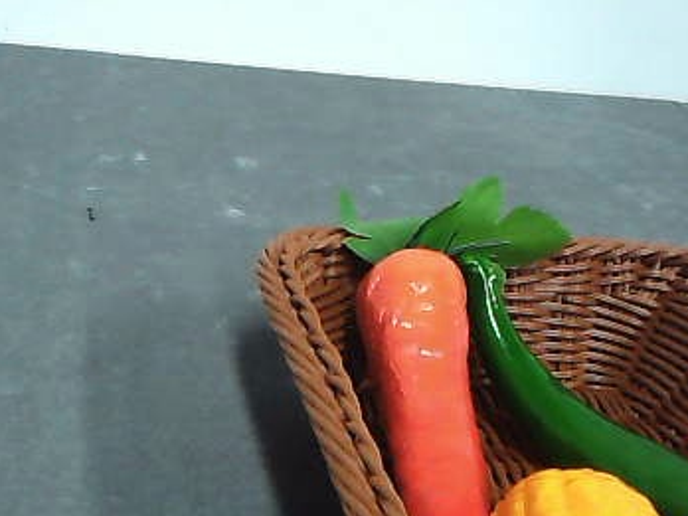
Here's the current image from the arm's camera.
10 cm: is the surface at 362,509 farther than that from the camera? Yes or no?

yes

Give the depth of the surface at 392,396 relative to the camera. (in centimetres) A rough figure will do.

In this image, the depth of the surface at 392,396 is roughly 29 cm.

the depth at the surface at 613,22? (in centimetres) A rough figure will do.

The distance from the camera to the surface at 613,22 is 81 cm.

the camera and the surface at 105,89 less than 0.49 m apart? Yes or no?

no

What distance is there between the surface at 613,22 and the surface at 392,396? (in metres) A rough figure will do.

distance from the surface at 613,22 to the surface at 392,396 is roughly 0.61 m

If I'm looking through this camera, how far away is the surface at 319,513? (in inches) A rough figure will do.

Measured from the camera, the surface at 319,513 is 12 in away.

